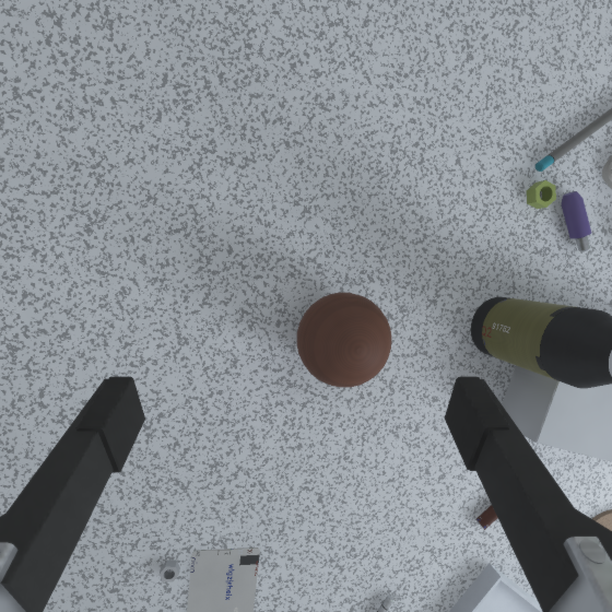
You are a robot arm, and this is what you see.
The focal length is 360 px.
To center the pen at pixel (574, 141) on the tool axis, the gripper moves 231mm right and 57mm up.
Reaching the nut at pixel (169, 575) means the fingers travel 102mm left, 233mm down and 44mm forward.
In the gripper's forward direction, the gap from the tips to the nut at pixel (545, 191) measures 215mm.
